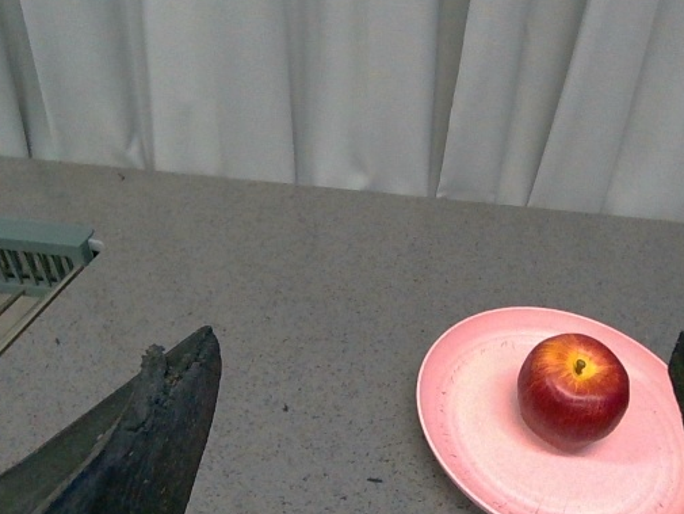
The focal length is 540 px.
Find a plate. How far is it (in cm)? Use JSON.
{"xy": [622, 497], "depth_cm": 38.2}
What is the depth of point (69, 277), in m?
0.63
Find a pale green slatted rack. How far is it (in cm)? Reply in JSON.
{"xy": [16, 263], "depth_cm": 63.5}
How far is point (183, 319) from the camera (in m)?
0.52
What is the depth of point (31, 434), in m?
0.40
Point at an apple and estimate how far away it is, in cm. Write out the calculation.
Position in the image: (573, 383)
Endpoints: (532, 430), (611, 351)
Span in pixels = sqrt((611 - 532)**2 + (430 - 351)**2) = 112 px
Actual span ~ 8.2 cm
Depth = focal length * actual span / span in pixels = 540 * 8.2 / 112 = 39.5 cm
